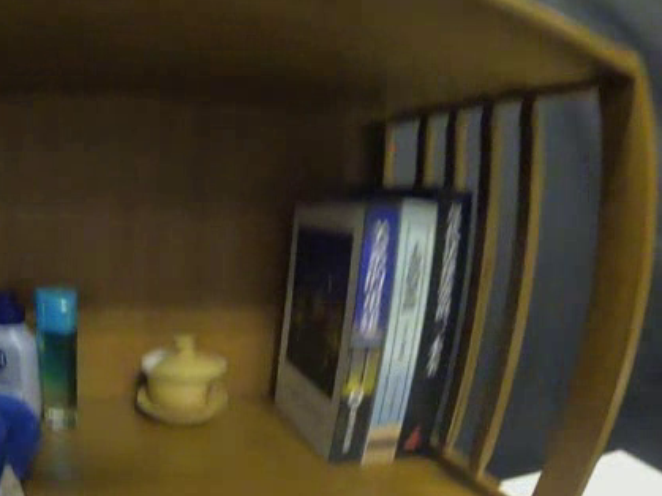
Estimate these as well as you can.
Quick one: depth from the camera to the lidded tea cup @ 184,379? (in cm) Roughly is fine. 44
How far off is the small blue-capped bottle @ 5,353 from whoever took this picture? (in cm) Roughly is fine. 38
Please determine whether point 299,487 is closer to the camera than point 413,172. yes
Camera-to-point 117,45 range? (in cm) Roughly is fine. 35
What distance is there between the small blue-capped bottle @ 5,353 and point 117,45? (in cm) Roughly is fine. 32
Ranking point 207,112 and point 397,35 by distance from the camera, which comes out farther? point 207,112
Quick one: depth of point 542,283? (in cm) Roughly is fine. 126
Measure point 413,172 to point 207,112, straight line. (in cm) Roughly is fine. 23
